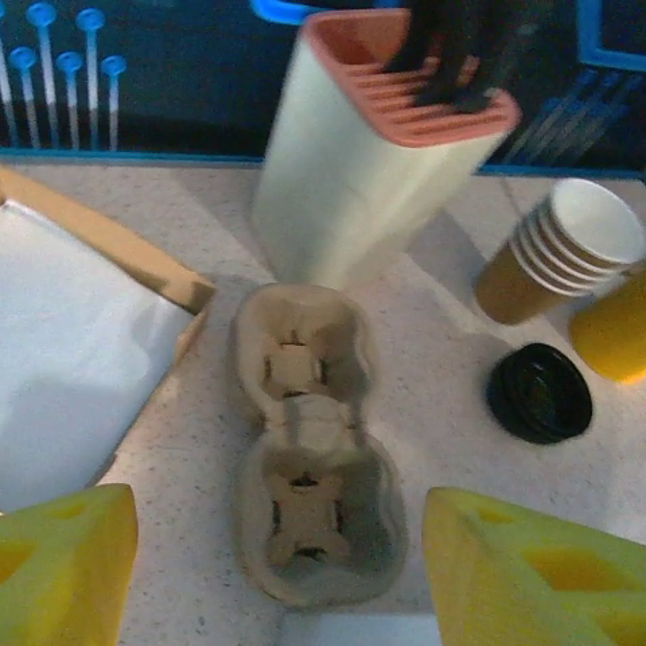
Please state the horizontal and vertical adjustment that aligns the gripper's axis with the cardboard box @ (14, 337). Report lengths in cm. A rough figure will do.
20 centimetres left, 12 centimetres down

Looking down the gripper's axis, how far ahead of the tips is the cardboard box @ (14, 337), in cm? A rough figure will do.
28 centimetres

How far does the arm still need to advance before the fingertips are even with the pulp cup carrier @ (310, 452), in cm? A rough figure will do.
20 centimetres

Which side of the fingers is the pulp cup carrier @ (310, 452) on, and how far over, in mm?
21 millimetres right

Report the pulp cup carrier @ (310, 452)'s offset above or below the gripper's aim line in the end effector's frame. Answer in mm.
158 millimetres down

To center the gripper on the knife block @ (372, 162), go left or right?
right

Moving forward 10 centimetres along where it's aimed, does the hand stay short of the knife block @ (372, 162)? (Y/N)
Y

